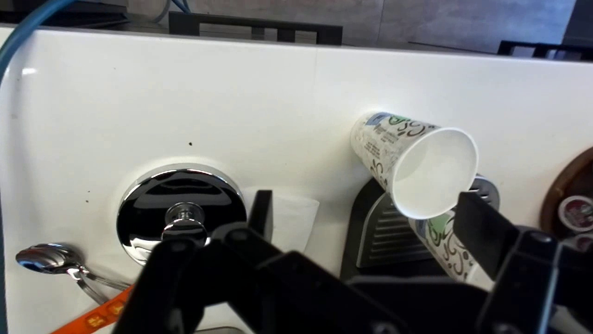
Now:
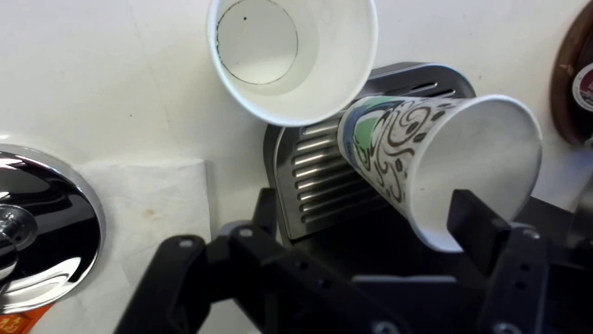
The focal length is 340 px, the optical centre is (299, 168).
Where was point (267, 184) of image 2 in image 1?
[346, 224]
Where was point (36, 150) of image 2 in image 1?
[222, 172]
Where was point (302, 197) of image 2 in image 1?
[374, 242]
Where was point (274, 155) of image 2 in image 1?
[369, 212]
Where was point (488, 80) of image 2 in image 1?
[506, 186]
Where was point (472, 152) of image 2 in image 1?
hidden
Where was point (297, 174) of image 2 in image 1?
[377, 228]
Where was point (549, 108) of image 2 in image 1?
[539, 214]
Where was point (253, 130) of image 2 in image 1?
[353, 188]
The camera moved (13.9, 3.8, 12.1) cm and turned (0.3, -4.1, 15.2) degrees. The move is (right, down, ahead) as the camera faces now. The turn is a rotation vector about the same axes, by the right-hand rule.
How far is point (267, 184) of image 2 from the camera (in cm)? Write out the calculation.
Same point in image 1: (346, 224)
Lens distortion: small
Corrected for the turn = (346, 224) rotated by (-0.3, 4.1, -15.2) degrees = (384, 209)
Disparity in x = 384 - 267 = 117 px
Pixels from centre = 384 - 299 = 85 px
Depth = (focal length · move right - pixels from centre · move ahead) / disparity = (340 · 13.9 - 85 · 12.1) / 117 = (4726 - 1028.5) / 117 = 3697.5 / 117 = 31.6 cm
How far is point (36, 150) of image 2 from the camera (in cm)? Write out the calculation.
Same point in image 1: (222, 172)
Lens distortion: small
Corrected for the turn = (222, 172) rotated by (-0.3, 4.1, -15.2) degrees = (251, 190)
Disparity in x = 251 - 36 = 215 px
Pixels from centre = 251 - 299 = -48 px
Depth = (focal length · move right - pixels from centre · move ahead) / disparity = (340 · 13.9 - (-48) · 12.1) / 215 = (4726 - (-580.8)) / 215 = 5306.8 / 215 = 24.7 cm
